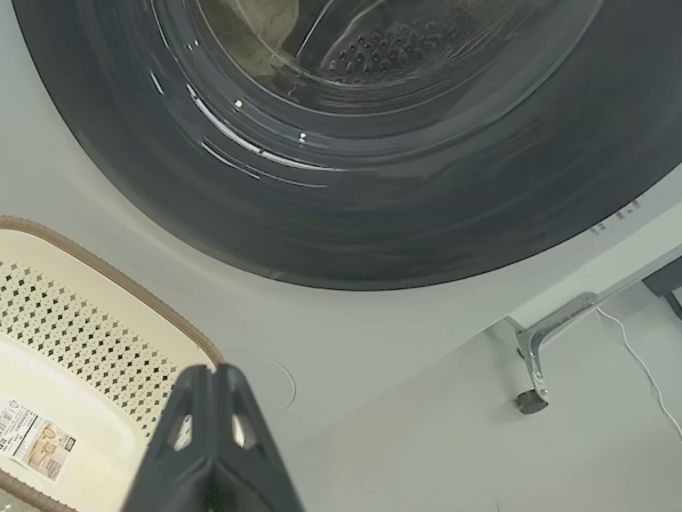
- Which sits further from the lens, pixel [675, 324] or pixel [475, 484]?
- pixel [675, 324]
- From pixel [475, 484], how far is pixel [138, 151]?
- 825 mm
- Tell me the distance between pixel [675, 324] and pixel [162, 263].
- 3403 mm
